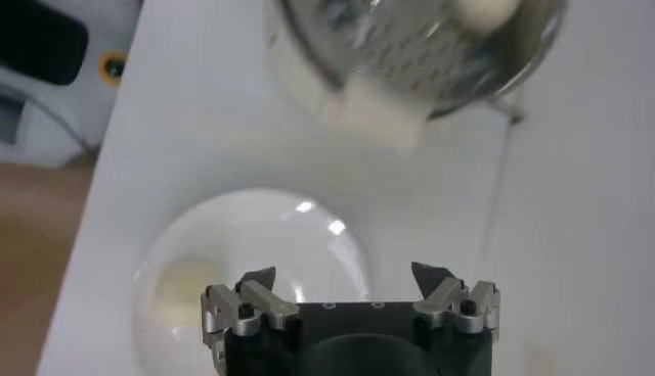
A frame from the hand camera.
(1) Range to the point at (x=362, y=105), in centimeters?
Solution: It's roughly 29.9 cm from the lens.
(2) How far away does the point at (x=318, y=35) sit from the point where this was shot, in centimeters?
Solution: Roughly 33.2 cm.
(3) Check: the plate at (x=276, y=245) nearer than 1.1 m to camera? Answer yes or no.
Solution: yes
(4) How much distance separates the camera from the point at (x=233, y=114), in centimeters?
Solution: Looks like 45.5 cm.
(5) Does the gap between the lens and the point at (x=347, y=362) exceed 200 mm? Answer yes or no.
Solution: no
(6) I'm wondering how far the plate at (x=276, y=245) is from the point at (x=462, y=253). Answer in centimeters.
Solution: Around 31.6 cm, point to point.
